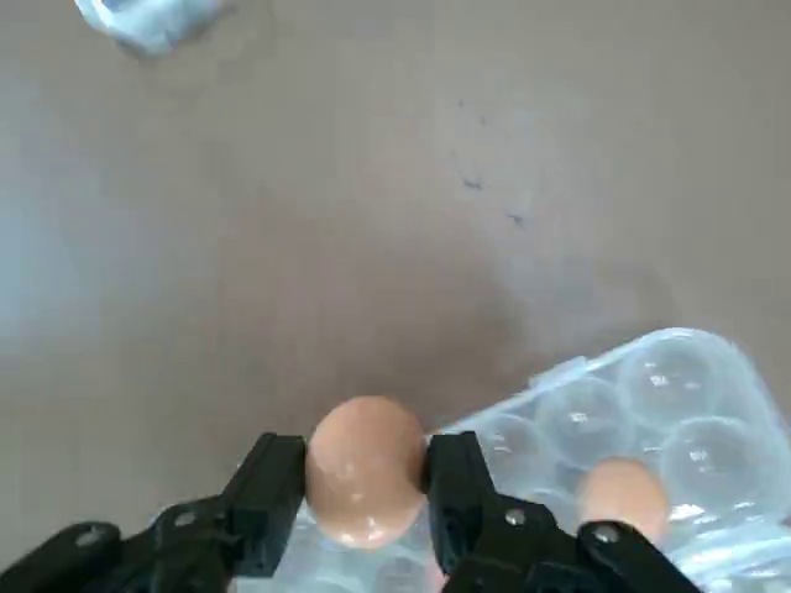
[request] Verify: width of the egg near column 366, row 450 > 1 cm?
[a] No [b] Yes
[reply] [b] Yes
[request] How much distance separates the camera from the egg near column 366, row 450?
[a] 12.4 cm [b] 24.1 cm
[reply] [a] 12.4 cm
